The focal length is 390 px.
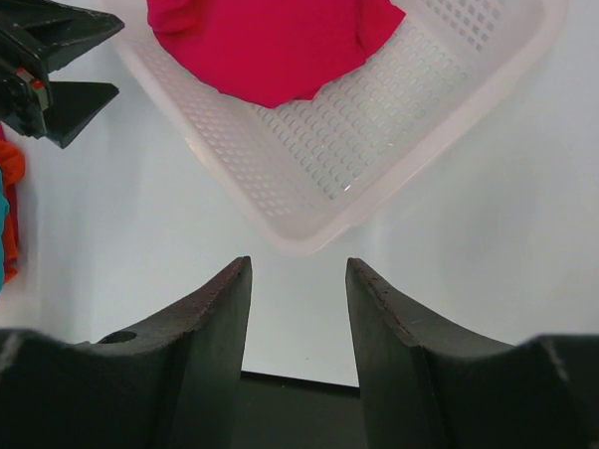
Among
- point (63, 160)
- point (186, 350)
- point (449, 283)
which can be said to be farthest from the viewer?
point (63, 160)

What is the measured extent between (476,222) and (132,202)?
0.389m

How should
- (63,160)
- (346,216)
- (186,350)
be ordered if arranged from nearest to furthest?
(186,350), (346,216), (63,160)

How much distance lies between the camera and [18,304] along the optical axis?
21.54 inches

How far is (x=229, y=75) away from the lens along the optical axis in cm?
39.2

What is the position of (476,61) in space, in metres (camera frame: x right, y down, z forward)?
(0.160, -0.149, 0.349)

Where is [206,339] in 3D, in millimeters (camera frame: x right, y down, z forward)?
(-20, 25, 84)

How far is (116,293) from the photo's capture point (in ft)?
1.592

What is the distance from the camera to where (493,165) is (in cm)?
34.3

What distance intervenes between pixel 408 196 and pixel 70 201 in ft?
1.431

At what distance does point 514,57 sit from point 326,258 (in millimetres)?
232

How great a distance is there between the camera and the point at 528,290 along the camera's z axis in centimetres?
33.1

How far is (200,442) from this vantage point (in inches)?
3.19

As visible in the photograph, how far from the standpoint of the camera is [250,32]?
1.217 ft

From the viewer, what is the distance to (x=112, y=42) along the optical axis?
37.2cm

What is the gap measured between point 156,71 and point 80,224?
0.256 m

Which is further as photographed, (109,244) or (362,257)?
(109,244)

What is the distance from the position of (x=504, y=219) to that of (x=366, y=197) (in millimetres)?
143

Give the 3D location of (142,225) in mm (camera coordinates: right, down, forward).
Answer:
(-191, 2, 474)

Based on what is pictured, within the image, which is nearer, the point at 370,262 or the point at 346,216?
the point at 346,216

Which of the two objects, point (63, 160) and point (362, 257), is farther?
point (63, 160)

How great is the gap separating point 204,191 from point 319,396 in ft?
0.832

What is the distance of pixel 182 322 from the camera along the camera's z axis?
0.086 meters
